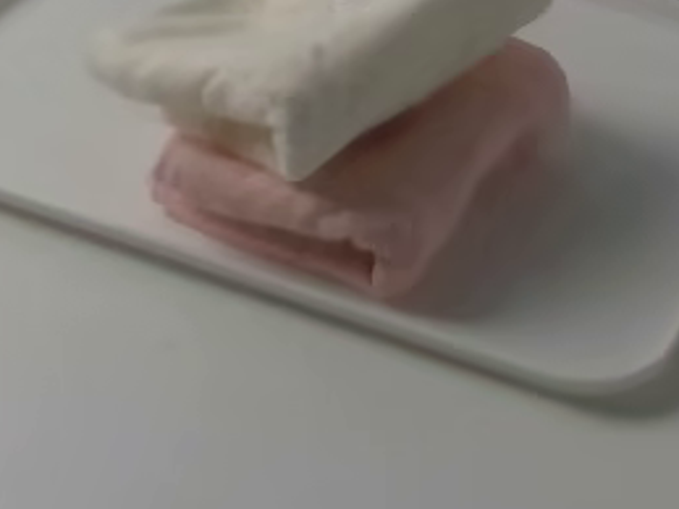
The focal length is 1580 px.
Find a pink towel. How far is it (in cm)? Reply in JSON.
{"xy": [370, 221], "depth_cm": 58.5}
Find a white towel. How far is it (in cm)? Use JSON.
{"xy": [279, 64], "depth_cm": 57.5}
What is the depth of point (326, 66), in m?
0.573
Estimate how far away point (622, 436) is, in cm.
57.4
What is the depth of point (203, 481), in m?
0.549
